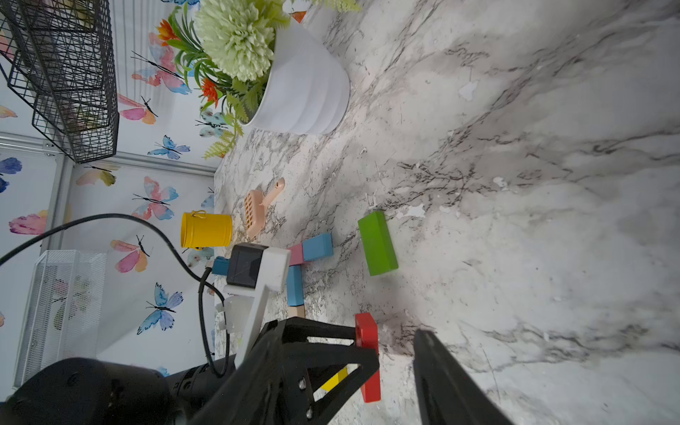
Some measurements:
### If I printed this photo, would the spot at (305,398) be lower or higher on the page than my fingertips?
lower

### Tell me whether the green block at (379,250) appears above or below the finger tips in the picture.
above

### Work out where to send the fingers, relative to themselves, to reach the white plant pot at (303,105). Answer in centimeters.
left 4.7, up 6.7, forward 23.4

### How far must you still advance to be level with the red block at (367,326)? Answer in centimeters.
7.2

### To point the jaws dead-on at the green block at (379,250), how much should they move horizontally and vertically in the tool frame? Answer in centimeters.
right 3.8, down 5.8

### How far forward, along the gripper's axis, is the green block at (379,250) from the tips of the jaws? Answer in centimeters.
14.4

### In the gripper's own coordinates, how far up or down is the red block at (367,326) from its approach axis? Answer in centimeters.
down 7.7

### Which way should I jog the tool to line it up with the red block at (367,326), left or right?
right

